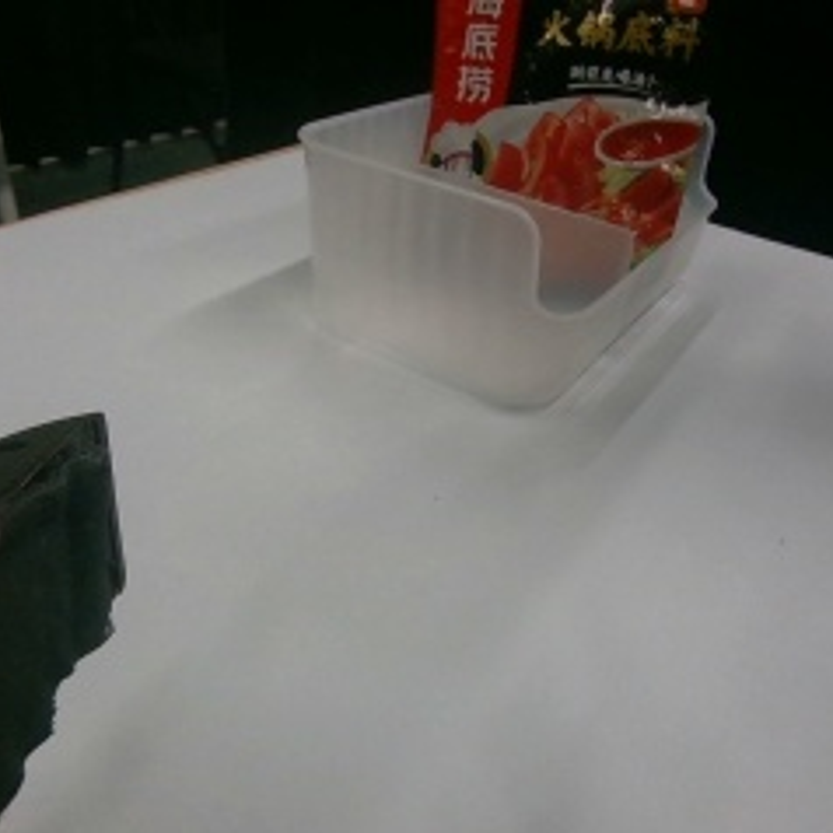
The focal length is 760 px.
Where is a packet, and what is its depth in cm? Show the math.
Pixel: (565, 85)
Edge pixels: (428, 131), (705, 131)
Apparent size = 705 - 428 = 277 px
Physical size ≈ 14.0 cm
Distance from the camera = focal length × physical size / apparent size = 760 × 14.0 / 277 = 38.4 cm
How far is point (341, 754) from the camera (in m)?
0.20
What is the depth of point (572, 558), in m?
0.27
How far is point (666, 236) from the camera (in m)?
0.39
